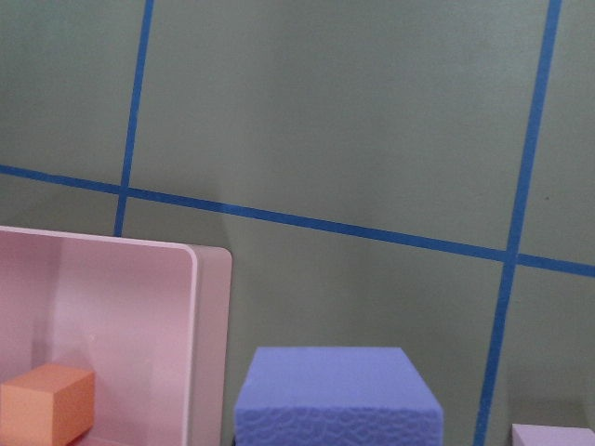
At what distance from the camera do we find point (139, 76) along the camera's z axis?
1.524 feet

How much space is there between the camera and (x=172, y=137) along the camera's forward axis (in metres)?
0.46

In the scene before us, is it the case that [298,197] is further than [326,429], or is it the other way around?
[298,197]

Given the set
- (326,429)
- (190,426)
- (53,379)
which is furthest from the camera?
(53,379)

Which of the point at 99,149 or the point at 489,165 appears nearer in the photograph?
the point at 489,165

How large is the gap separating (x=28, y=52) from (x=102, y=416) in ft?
1.39

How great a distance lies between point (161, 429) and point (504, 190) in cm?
41.6

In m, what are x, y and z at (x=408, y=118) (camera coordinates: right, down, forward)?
(0.104, -0.097, 0.402)

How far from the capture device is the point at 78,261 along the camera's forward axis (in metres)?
0.47

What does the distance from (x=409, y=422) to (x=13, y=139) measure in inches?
21.52

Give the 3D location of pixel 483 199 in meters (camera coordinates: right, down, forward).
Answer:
(0.168, -0.020, 0.388)

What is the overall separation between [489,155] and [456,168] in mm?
30

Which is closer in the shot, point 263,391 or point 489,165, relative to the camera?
point 263,391

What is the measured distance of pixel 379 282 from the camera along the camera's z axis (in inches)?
16.02

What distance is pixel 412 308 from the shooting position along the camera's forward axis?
0.40m

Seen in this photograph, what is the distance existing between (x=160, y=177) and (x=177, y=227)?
56 millimetres

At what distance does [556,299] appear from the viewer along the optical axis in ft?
1.23

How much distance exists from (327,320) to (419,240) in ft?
0.38

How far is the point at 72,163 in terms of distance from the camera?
0.48 m

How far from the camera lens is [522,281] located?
0.38 metres

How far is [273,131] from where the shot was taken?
1.414ft

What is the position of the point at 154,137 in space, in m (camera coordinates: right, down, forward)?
(-0.153, -0.091, 0.459)

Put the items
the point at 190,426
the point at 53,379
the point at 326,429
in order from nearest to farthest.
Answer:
the point at 326,429 → the point at 190,426 → the point at 53,379
